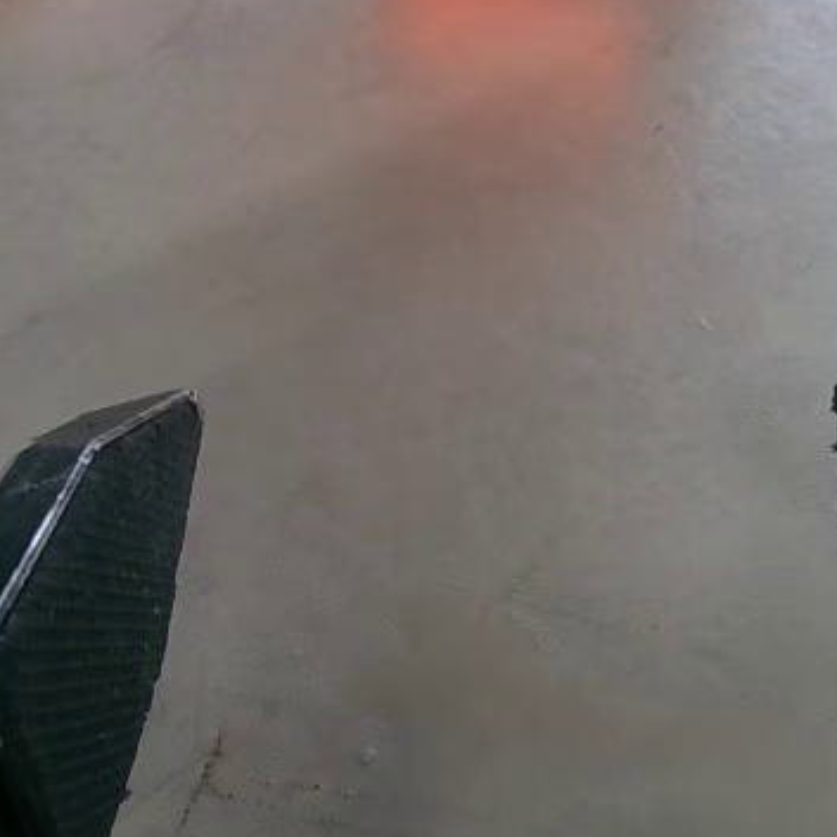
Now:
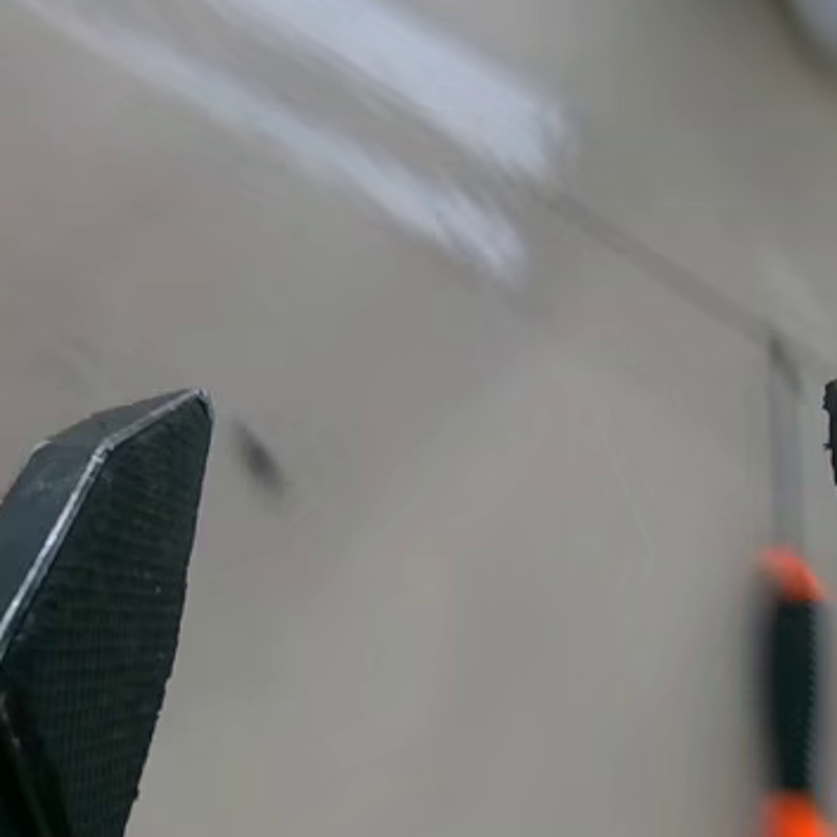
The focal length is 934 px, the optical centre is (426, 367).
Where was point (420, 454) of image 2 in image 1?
out of view
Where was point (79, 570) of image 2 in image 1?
on the gripper
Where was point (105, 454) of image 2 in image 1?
on the gripper
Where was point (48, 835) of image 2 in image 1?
on the gripper
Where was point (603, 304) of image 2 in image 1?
out of view
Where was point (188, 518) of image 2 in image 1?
on the gripper
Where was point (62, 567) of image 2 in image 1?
on the gripper
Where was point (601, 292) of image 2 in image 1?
out of view
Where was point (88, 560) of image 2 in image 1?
on the gripper
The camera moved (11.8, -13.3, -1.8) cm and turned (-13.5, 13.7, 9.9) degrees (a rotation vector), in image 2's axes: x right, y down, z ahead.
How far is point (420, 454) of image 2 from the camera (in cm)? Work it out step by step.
Same point in image 1: out of view, so can't triangulate
Estimated depth: about 19.7 cm
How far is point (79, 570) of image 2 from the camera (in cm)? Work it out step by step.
Same point in image 1: it moves with the camera, so can't triangulate
Estimated depth: about 6.9 cm
